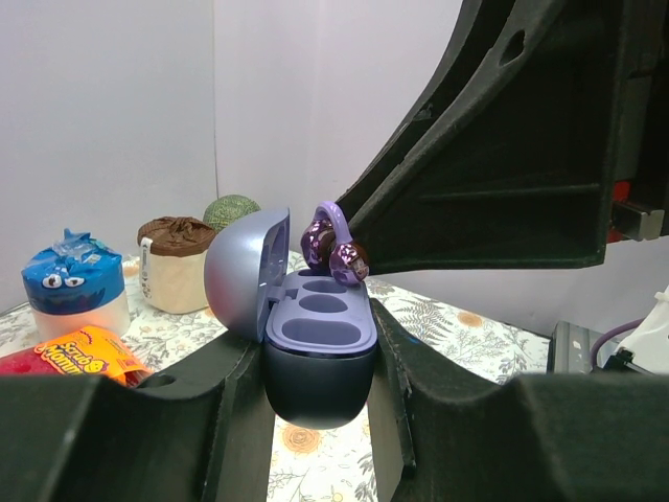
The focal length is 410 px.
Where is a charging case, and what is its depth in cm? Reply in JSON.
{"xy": [312, 323], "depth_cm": 10.1}
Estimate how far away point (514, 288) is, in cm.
70.8
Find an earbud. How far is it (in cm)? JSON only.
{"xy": [328, 246], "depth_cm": 13.3}
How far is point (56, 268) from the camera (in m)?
0.495
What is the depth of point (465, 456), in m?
0.030
